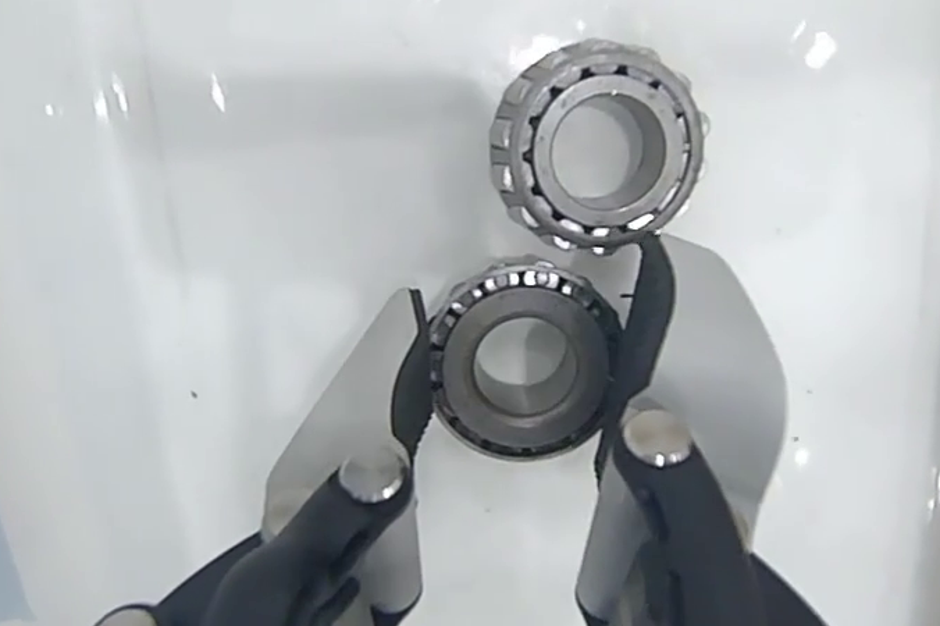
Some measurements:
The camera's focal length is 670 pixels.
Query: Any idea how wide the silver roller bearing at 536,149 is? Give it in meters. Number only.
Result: 0.037
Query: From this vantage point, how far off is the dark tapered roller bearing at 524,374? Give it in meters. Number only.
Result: 0.128
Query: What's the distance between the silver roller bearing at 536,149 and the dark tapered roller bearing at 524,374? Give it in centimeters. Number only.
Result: 4.2
